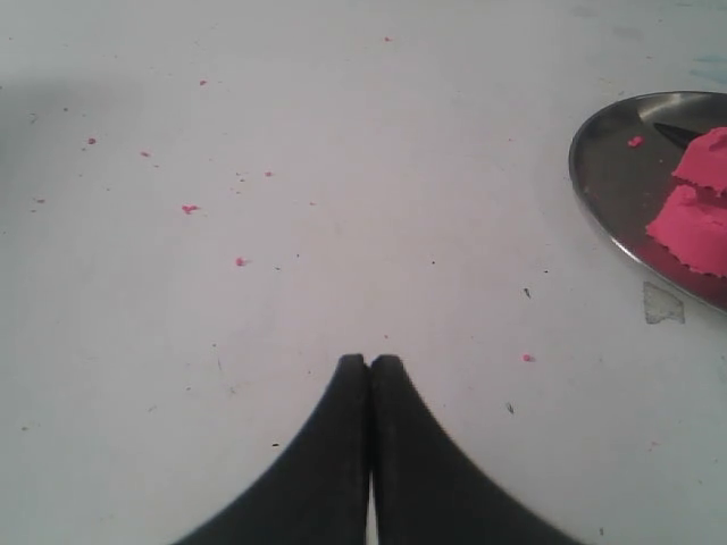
When point <243, 157> and point <406, 435> are compared by camera distance, the farther is point <243, 157>.
Looking through the camera, point <48, 256> is about 32 cm away.
Relative to the camera, point <591, 135> is deeper than point <273, 476> by 34 cm.
Straight-line distance, point <591, 135> to point <48, 256>: 37 cm.
Point <600, 162> has a depth from the camera of 40 cm.
The camera is separated from point <665, 73> by 52 cm.
